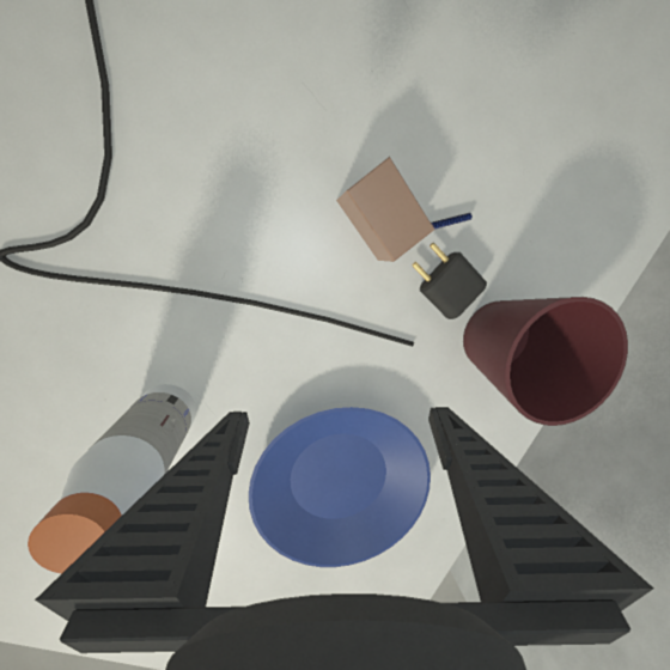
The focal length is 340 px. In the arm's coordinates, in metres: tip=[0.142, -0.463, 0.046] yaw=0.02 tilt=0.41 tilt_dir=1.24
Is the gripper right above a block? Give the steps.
Block: at (385, 212)
Going straight down, the gripper lands at: (311, 334)
Error right in the picture ≈ 0.046 m
Error up in the picture ≈ 0.086 m
Picture right, in the arm's axes = (cos(yaw), sin(yaw)) = (cos(0.02), sin(0.02)) = (1.000, 0.020)
Picture up, in the arm's axes = (-sin(yaw), cos(yaw)) = (-0.020, 1.000)
Move = error right × picture right + error up × picture up = 0.046 × (1.000, 0.020) + 0.086 × (-0.020, 1.000) = (0.044, 0.087) m
Target = tip + move = (0.142, -0.463) + (0.044, 0.087) = (0.186, -0.376) m
Length of the move = √(0.044² + 0.087²) = 0.097 m
Lined up (within 0.02 m)? 0.097 ≥ 0.02, so no
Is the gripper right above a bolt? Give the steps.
Bolt: at (452, 220)
Going straight down, the gripper lands at: (311, 334)
Error right in the picture ≈ 0.107 m
Error up in the picture ≈ 0.083 m
Picture right, in the arm's axes = (cos(yaw), sin(yaw)) = (cos(0.02), sin(0.02)) = (1.000, 0.020)
Picture up, in the arm's axes = (-sin(yaw), cos(yaw)) = (-0.020, 1.000)
Move = error right × picture right + error up × picture up = 0.107 × (1.000, 0.020) + 0.083 × (-0.020, 1.000) = (0.105, 0.085) m
Target = tip + move = (0.142, -0.463) + (0.105, 0.085) = (0.247, -0.378) m
Length of the move = √(0.105² + 0.085²) = 0.135 m
Lined up (within 0.02 m)? 0.135 ≥ 0.02, so no
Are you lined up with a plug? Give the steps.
Plug: at (451, 284)
Going straight down, the gripper lands at: (311, 334)
Error right in the picture ≈ 0.104 m
Error up in the picture ≈ 0.038 m
Picture right, in the arm's axes = (cos(yaw), sin(yaw)) = (cos(0.02), sin(0.02)) = (1.000, 0.020)
Picture up, in the arm's axes = (-sin(yaw), cos(yaw)) = (-0.020, 1.000)
Move = error right × picture right + error up × picture up = 0.104 × (1.000, 0.020) + 0.038 × (-0.020, 1.000) = (0.103, 0.040) m
Target = tip + move = (0.142, -0.463) + (0.103, 0.040) = (0.245, -0.423) m
Length of the move = √(0.103² + 0.040²) = 0.110 m
Lined up (within 0.02 m)? 0.110 ≥ 0.02, so no
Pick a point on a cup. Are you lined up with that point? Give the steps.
Cup: at (549, 354)
Going straight down, the gripper lands at: (311, 334)
Error right in the picture ≈ 0.186 m
Error up in the picture ≈ -0.020 m
Picture right, in the arm's axes = (cos(yaw), sin(yaw)) = (cos(0.02), sin(0.02)) = (1.000, 0.020)
Picture up, in the arm's axes = (-sin(yaw), cos(yaw)) = (-0.020, 1.000)
Move = error right × picture right + error up × picture up = 0.186 × (1.000, 0.020) + (-0.020) × (-0.020, 1.000) = (0.186, -0.016) m
Target = tip + move = (0.142, -0.463) + (0.186, -0.016) = (0.328, -0.479) m
Length of the move = √(0.186² + (-0.016)²) = 0.187 m
Lined up (within 0.02 m)? 0.187 ≥ 0.02, so no
